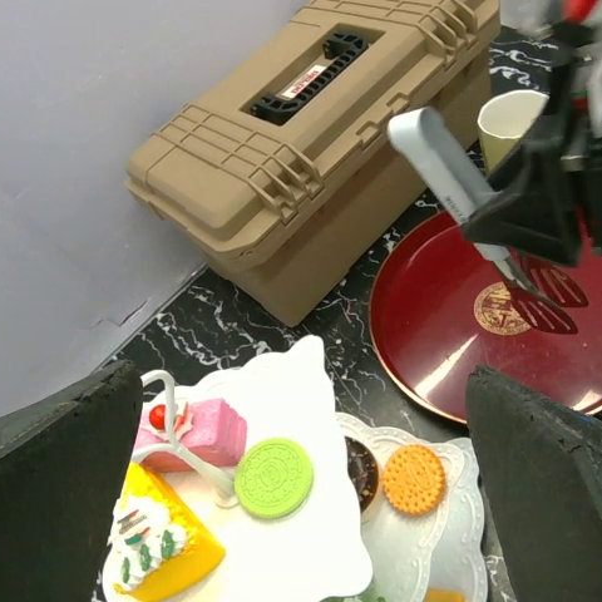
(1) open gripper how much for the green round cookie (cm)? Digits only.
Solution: 4.4
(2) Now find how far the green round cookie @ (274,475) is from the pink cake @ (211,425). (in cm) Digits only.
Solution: 4.3
